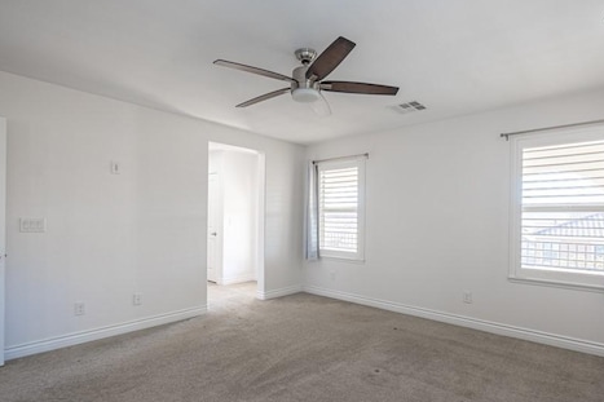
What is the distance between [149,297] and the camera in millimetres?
4041

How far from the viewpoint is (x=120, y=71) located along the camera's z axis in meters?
3.11

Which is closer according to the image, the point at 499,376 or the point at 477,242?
the point at 499,376

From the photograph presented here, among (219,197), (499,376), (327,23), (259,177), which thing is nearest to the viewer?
(327,23)

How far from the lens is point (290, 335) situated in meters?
3.74

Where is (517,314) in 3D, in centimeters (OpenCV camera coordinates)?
(236, 125, 369)

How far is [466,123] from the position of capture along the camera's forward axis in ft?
13.8

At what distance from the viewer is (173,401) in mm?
2386

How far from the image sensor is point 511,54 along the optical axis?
272 cm

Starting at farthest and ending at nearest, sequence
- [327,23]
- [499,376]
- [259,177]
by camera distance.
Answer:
[259,177] → [499,376] → [327,23]

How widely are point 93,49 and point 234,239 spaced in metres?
4.52

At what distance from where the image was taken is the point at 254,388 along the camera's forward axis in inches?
101

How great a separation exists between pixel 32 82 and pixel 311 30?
8.85 ft

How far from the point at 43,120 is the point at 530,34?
410 cm

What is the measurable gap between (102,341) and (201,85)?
274 centimetres

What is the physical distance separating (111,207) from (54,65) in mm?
1416

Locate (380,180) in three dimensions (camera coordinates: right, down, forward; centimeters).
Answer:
(113, -28, 499)

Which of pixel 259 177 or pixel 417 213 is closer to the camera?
pixel 417 213

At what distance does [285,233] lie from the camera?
5.73 meters

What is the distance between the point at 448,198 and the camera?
432 centimetres

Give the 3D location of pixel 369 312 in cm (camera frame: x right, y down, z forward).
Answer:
(92, 153, 467)

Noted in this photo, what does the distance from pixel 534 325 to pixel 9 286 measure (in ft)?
16.8

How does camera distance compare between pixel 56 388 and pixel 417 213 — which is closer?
pixel 56 388
